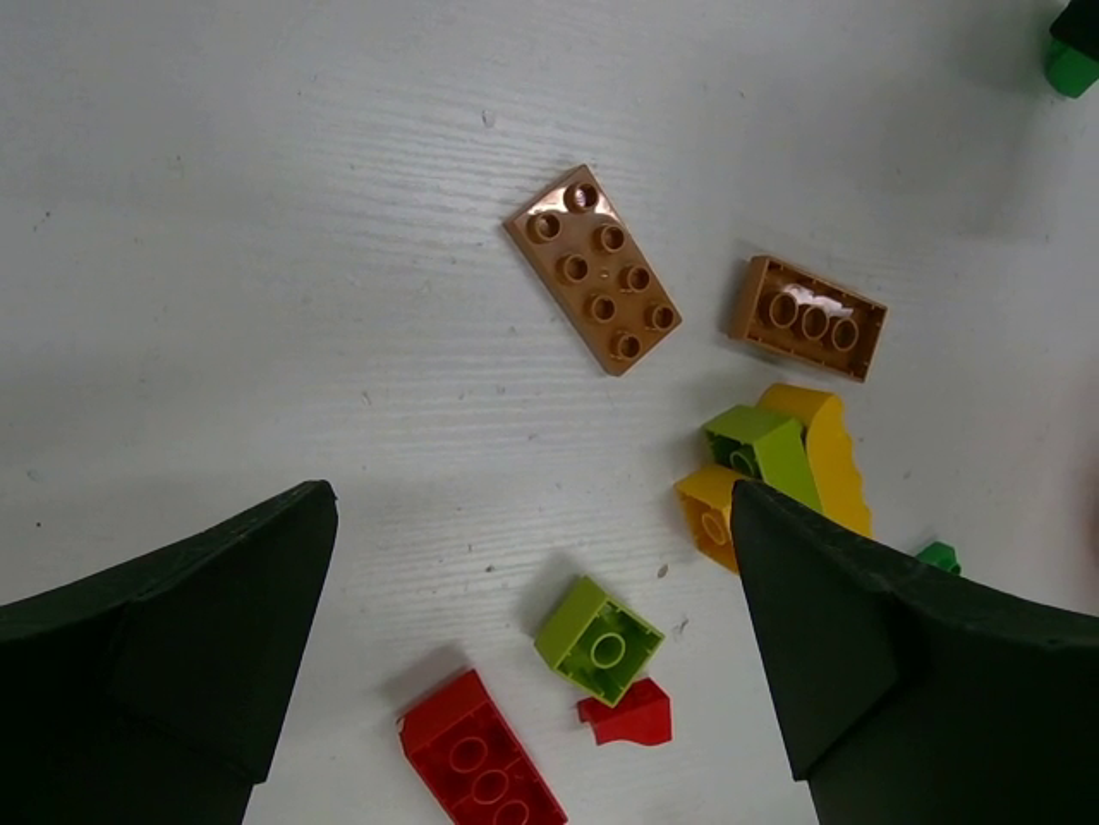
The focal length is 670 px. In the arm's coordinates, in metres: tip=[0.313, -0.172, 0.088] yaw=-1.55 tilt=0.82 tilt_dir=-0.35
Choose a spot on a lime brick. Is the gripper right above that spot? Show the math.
Lime brick: at (598, 640)
Where the gripper would land: (449, 441)
Error right in the picture ~ 0.046 m
Error up in the picture ~ -0.069 m
Picture right, in the arm's axes = (cos(yaw), sin(yaw)) = (cos(-1.55), sin(-1.55)) = (0.021, -1.000)
Picture up, in the arm's axes = (-sin(yaw), cos(yaw)) = (1.000, 0.021)
Move = error right * picture right + error up * picture up = 0.046 * (0.021, -1.000) + (-0.069) * (1.000, 0.021) = (-0.068, -0.047) m
New position = tip + move = (0.313, -0.172) + (-0.068, -0.047) = (0.245, -0.219) m
Distance to move = sqrt((-0.068)**2 + (-0.047)**2) = 0.083 m
Lined up (within 0.02 m)? 0.083 >= 0.02, so no
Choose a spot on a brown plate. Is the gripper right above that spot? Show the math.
Brown plate: at (593, 270)
Where the gripper would land: (449, 441)
Error right in the picture ~ 0.046 m
Error up in the picture ~ 0.055 m
Picture right, in the arm's axes = (cos(yaw), sin(yaw)) = (cos(-1.55), sin(-1.55)) = (0.021, -1.000)
Picture up, in the arm's axes = (-sin(yaw), cos(yaw)) = (1.000, 0.021)
Move = error right * picture right + error up * picture up = 0.046 * (0.021, -1.000) + 0.055 * (1.000, 0.021) = (0.056, -0.045) m
New position = tip + move = (0.313, -0.172) + (0.056, -0.045) = (0.369, -0.217) m
Distance to move = sqrt(0.056**2 + (-0.045)**2) = 0.072 m
Lined up (within 0.02 m)? 0.072 >= 0.02, so no
